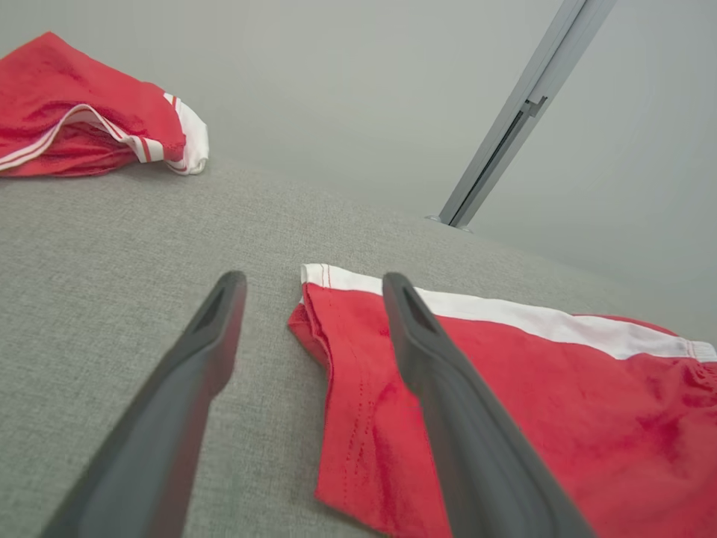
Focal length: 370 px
Depth estimate for the point at (544, 84), please. Measure in mm. Tell me briefly.
The point at (544, 84) is at a depth of 601 millimeters.
Can you tell me whether the point at (266, 444) or the point at (469, 23) is closer to the camera? Use a full sentence.
In the depth comparison of the point at (266, 444) and the point at (469, 23), the closer one is the point at (266, 444).
What is the distance between the camera and the point at (574, 137)? Measure in mm. Use a full sentence.
In camera coordinates, the point at (574, 137) has a depth of 648 millimeters.
Say the depth of the point at (234, 93). Measure in mm. Use a full sentence.
In this image, the depth of the point at (234, 93) is roughly 604 millimeters.
depth from camera for the point at (405, 459)
Measure in mm. Answer in a sentence.
The distance between the camera and the point at (405, 459) comes out to 172 millimeters.
From where this photo was taken, how far away is the point at (612, 90)? Measure in mm. Use a full sentence.
From the look of it, the point at (612, 90) is 601 millimeters from the camera.
